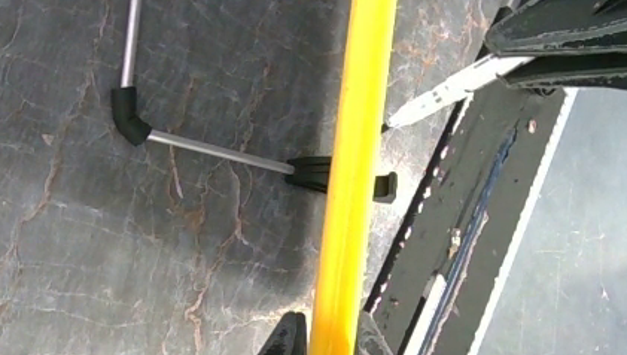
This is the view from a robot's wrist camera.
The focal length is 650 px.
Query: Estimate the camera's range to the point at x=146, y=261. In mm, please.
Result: I'd say 298 millimeters.
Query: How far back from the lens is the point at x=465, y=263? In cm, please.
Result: The point at x=465, y=263 sits about 47.0 centimeters away.
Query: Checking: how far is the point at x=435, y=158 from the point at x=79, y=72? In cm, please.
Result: Around 25.3 centimeters.
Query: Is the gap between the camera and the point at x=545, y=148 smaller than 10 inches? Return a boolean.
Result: false
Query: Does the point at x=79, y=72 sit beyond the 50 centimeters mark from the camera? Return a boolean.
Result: false
